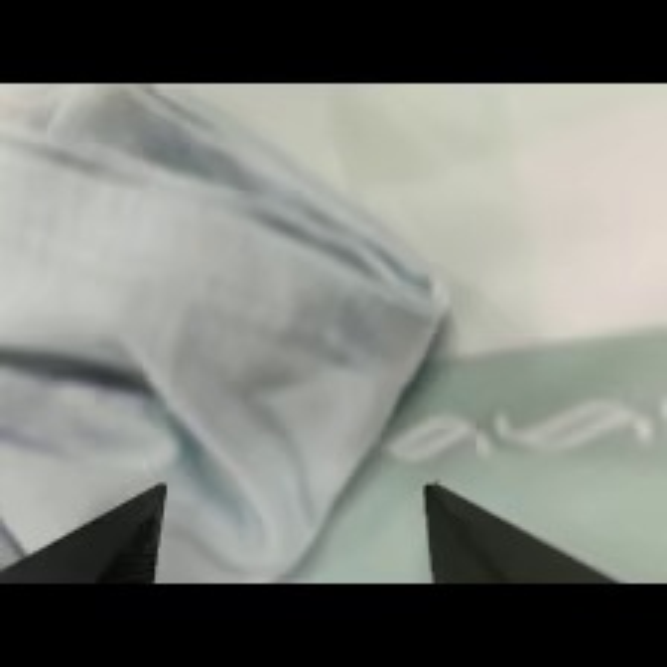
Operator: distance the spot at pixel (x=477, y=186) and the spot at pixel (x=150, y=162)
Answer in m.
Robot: 0.095 m
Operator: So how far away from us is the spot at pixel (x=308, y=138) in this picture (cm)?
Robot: 17.3 cm
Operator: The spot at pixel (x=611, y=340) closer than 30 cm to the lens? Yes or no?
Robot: yes
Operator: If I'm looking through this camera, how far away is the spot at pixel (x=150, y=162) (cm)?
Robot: 19.8 cm
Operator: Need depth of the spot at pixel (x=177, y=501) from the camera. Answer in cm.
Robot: 23.3 cm
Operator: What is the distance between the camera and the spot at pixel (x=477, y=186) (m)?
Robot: 0.156 m
